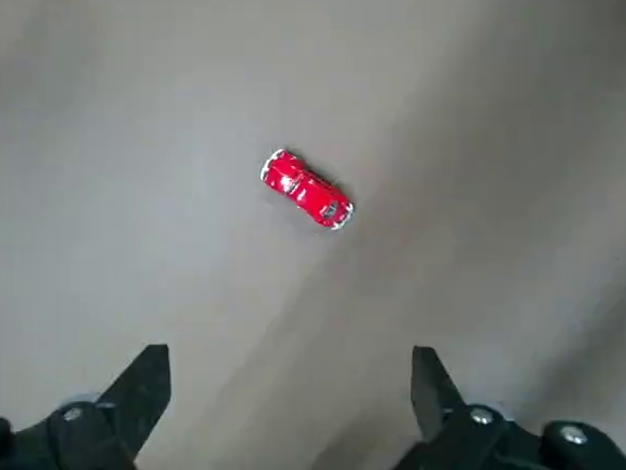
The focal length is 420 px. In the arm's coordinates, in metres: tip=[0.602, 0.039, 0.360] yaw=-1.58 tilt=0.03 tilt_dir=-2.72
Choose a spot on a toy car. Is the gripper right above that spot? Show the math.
Toy car: at (308, 189)
Going straight down, the gripper lands at: (309, 217)
Gap right in the image: about 0.000 m
Gap up in the image: about 0.034 m
Image right, in the arm's axes = (cos(yaw), sin(yaw)) = (cos(-1.58), sin(-1.58)) = (-0.009, -1.000)
Image up, in the arm's axes = (-sin(yaw), cos(yaw)) = (1.000, -0.009)
Move = gap right * image right + gap up * image up = 0.000 * (-0.009, -1.000) + 0.034 * (1.000, -0.009) = (0.034, 0.000) m
Goal = tip + move = (0.602, 0.039) + (0.034, 0.000) = (0.636, 0.039) m
Distance to move = sqrt(0.034^2 + 0.000^2) = 0.034 m
Lined up (within 0.02 m)? 0.034 >= 0.02, so no
